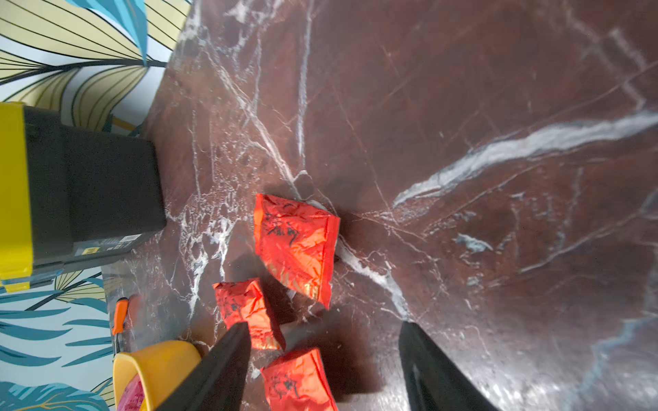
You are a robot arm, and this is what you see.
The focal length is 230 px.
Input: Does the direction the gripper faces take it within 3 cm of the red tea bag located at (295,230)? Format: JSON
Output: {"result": true}
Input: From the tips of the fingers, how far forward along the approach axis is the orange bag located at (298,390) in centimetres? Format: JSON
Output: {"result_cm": 2.6}
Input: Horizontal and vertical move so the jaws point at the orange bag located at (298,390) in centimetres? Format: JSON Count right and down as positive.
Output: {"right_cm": -1.8, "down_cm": 9.2}
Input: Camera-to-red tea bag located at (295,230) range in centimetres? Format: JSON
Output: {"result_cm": 15.5}
